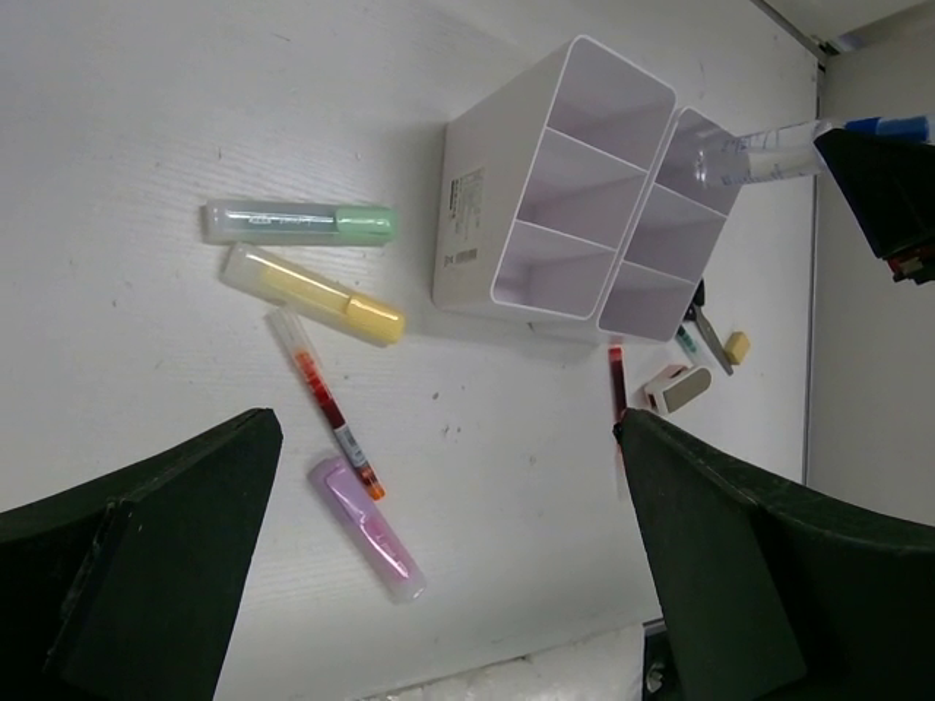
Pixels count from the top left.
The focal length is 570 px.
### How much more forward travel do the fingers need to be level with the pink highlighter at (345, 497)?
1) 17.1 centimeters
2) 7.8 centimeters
2)

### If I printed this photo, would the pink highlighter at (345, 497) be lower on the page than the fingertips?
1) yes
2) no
1)

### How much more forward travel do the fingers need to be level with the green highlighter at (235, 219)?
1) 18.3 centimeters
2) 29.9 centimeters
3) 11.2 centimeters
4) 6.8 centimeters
1)

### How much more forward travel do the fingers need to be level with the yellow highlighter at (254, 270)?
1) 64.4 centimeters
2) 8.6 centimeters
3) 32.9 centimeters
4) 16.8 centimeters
4)

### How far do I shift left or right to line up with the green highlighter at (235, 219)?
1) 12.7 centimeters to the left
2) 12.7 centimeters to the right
1)

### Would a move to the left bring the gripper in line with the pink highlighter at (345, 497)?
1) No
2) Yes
2)

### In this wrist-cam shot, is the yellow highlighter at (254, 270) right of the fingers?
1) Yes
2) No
2)

